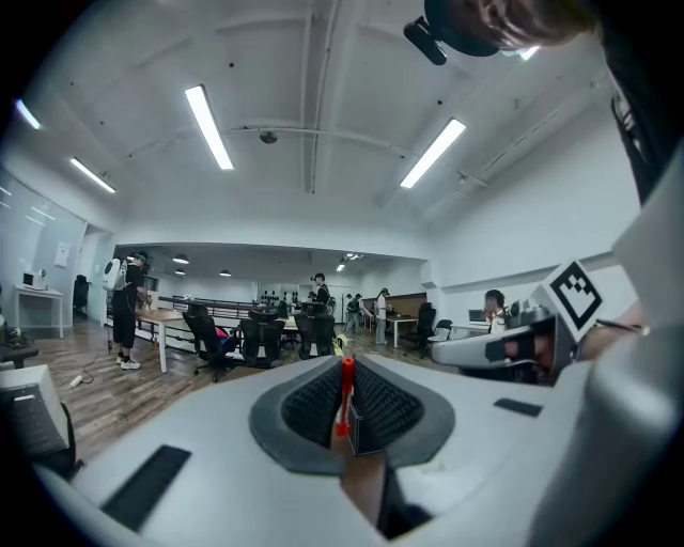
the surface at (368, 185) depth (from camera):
120.1 inches
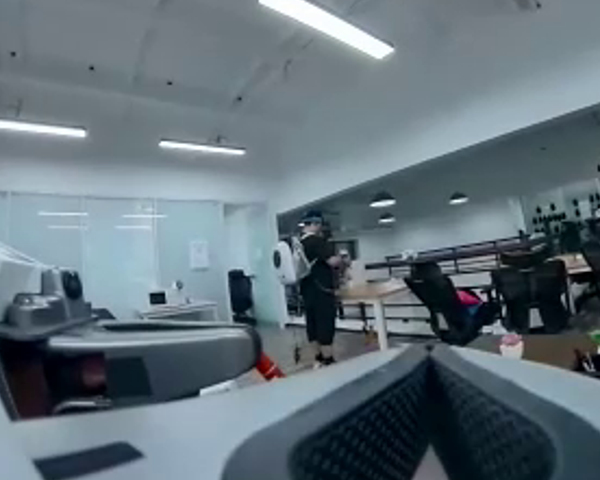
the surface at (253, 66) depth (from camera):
167.1 inches
